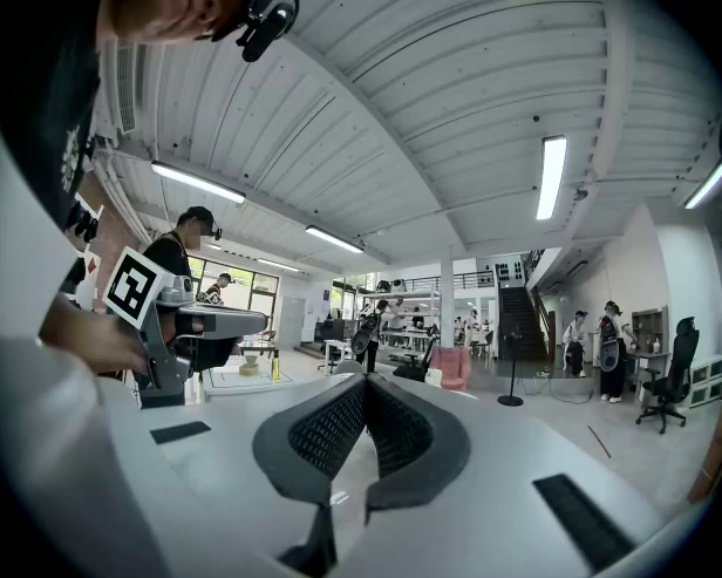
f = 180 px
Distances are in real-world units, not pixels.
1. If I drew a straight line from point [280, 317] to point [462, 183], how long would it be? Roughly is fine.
~572 cm
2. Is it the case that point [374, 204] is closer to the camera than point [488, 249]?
Yes
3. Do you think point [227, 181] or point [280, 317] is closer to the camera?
Point [227, 181]
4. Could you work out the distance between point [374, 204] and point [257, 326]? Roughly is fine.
~262 cm
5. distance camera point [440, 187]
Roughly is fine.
~191 cm
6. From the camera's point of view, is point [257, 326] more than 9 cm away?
Yes
